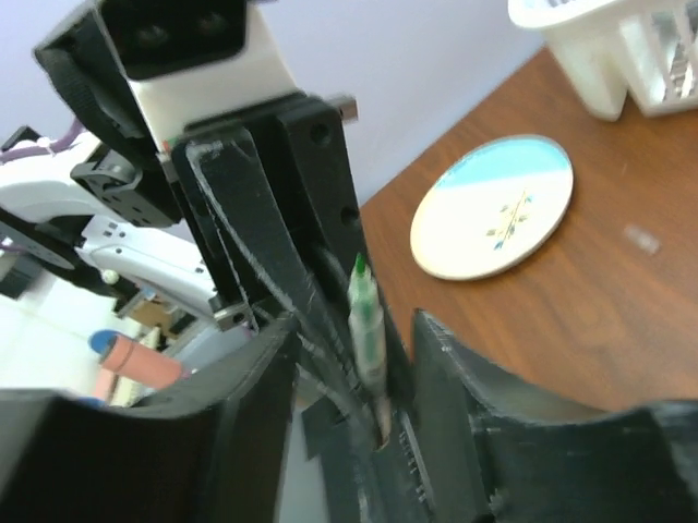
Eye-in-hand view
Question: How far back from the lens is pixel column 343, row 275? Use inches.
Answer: ~6.3 in.

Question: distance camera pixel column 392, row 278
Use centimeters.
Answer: ~57.9 cm.

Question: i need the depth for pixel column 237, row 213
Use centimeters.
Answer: ~14.7 cm.

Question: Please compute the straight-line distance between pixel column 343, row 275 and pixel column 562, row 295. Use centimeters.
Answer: ~31.3 cm.

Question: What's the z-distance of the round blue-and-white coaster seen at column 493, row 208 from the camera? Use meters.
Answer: ~0.510 m.

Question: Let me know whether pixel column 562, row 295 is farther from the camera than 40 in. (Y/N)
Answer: N.

